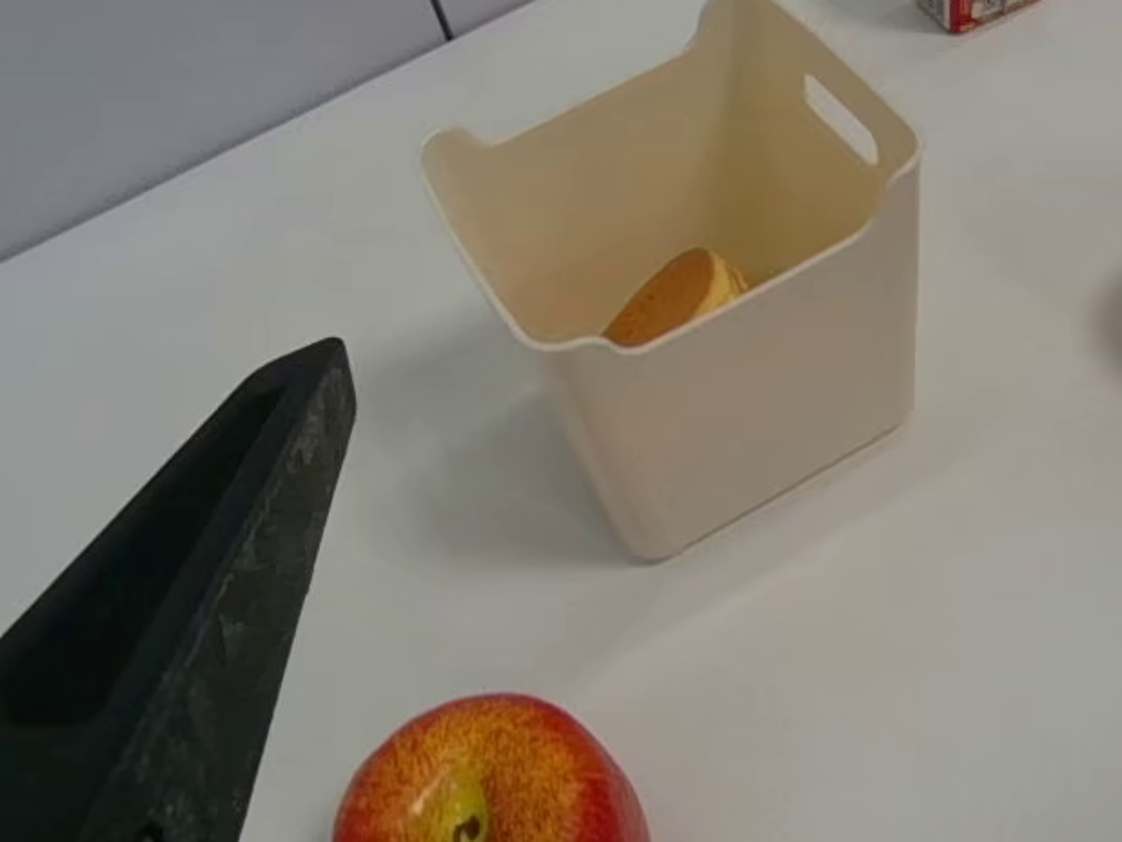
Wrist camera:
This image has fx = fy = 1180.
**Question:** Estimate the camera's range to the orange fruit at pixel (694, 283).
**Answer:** 0.378 m.

